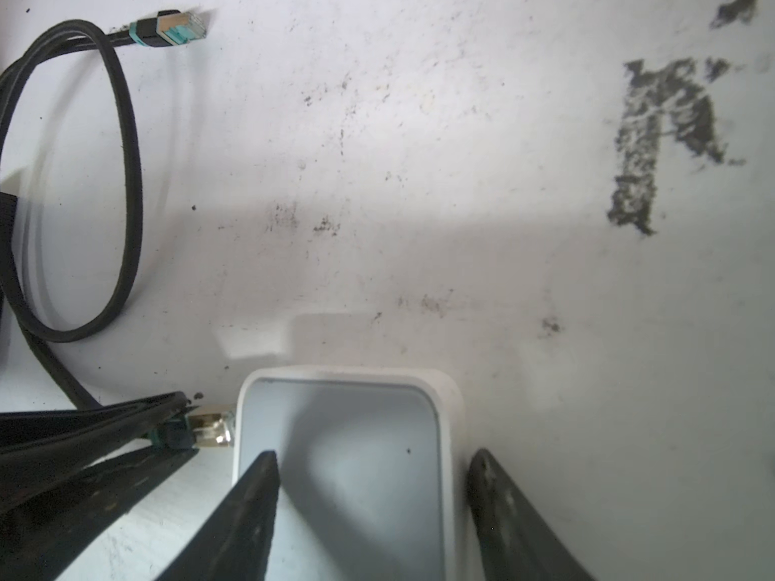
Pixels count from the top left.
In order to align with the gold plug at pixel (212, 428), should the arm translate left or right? left
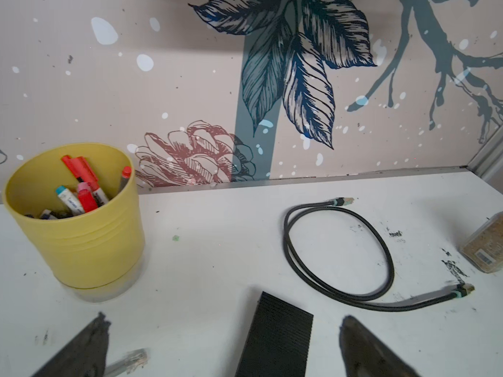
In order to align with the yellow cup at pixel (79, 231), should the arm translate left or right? left
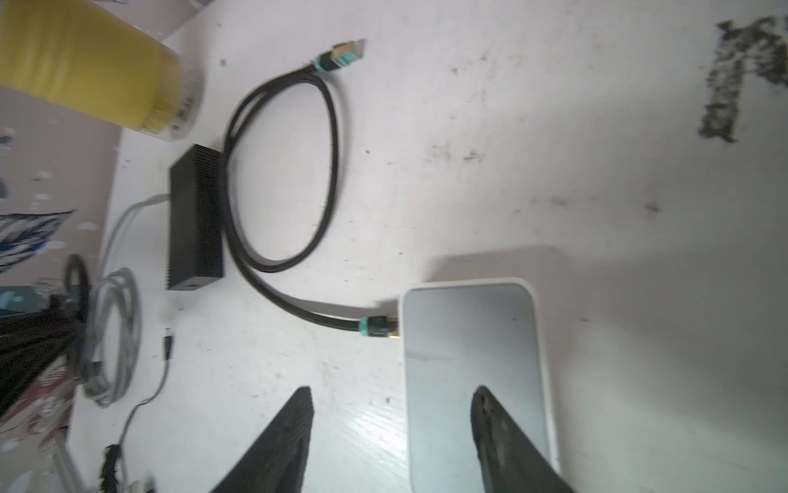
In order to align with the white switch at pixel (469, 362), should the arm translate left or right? right
